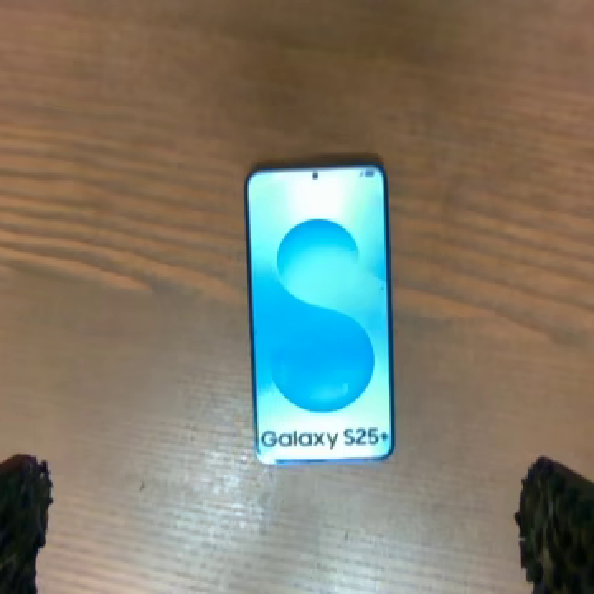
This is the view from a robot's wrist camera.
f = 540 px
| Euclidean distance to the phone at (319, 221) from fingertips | 7.9 in |
